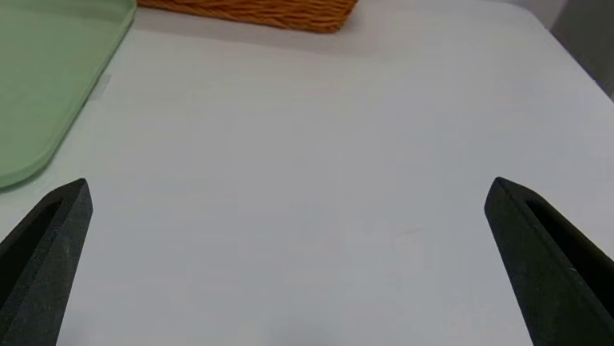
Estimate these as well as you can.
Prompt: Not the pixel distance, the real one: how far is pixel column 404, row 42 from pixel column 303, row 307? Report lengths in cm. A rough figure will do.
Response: Just about 33 centimeters.

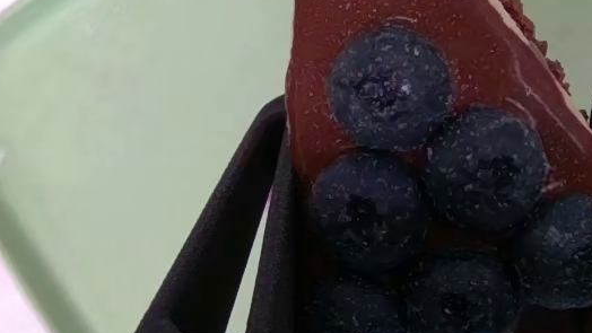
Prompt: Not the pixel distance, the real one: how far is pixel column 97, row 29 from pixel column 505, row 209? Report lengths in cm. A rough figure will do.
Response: Just about 21 centimeters.

